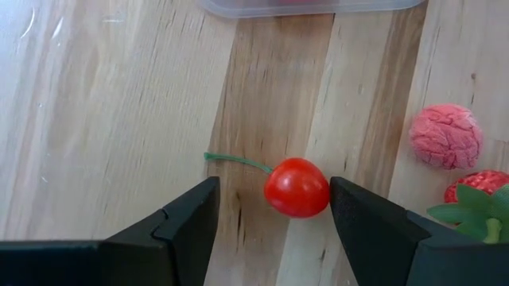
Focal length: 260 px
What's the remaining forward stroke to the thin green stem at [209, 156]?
Roughly 0.4 inches.
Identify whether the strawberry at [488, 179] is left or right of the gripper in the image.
I'm going with right.
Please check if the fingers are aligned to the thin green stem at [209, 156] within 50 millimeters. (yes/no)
yes
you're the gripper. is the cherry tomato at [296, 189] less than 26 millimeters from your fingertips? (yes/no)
yes
